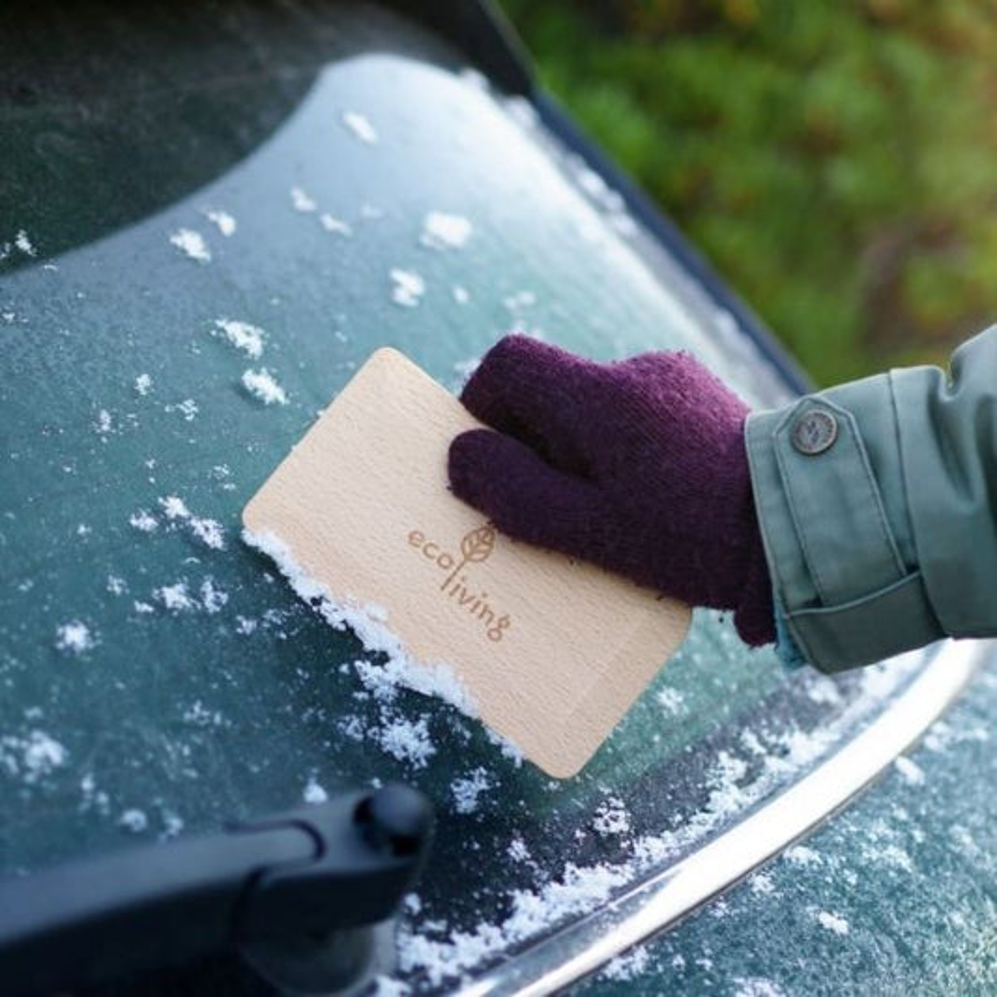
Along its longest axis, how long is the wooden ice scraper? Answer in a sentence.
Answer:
The span of the wooden ice scraper along its longest direction is 6.2 in.
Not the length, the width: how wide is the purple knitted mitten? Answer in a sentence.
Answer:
The span of the purple knitted mitten from edge to edge is 3.4 in.
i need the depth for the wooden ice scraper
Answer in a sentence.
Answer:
From where the picture was taken, the wooden ice scraper is about 34.8 in away.
